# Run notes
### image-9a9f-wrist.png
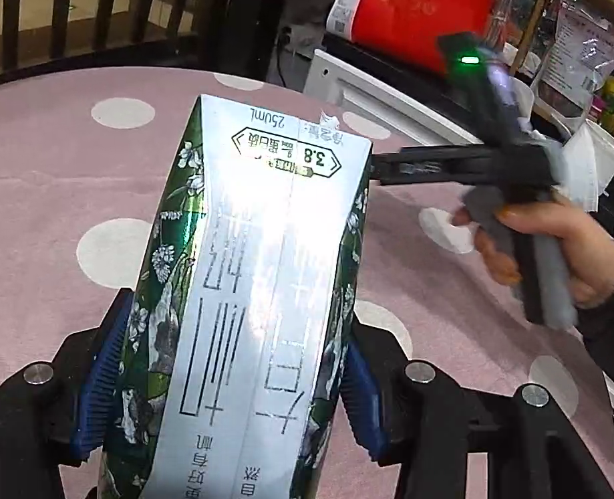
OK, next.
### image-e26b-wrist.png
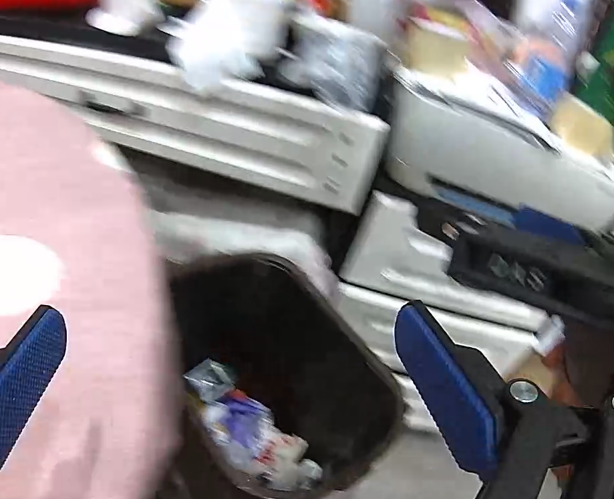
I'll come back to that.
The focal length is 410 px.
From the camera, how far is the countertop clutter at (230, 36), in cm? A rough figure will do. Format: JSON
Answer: {"value_cm": 48}
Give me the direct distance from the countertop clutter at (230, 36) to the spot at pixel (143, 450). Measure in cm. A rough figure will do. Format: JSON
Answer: {"value_cm": 49}
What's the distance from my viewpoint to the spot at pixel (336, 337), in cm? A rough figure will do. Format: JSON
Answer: {"value_cm": 48}
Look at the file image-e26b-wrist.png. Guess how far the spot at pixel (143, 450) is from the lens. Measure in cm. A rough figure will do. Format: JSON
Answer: {"value_cm": 16}
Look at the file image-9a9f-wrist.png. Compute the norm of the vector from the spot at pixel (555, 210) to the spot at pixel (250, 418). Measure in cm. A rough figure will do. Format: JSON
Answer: {"value_cm": 25}
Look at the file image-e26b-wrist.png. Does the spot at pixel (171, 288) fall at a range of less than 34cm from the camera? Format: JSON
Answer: {"value": false}
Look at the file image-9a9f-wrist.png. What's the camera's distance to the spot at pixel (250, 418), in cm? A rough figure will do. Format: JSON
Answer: {"value_cm": 8}
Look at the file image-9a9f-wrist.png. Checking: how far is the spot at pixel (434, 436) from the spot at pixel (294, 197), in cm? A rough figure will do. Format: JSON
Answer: {"value_cm": 6}
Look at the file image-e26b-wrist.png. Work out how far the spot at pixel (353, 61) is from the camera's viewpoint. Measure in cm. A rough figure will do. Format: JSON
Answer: {"value_cm": 46}
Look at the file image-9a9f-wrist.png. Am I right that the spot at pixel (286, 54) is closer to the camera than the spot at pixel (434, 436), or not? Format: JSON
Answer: {"value": false}
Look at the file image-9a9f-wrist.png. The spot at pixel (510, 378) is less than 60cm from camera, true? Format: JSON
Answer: {"value": true}
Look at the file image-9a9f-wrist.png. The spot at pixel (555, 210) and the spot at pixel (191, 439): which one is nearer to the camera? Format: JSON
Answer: {"value": "spot at pixel (191, 439)"}
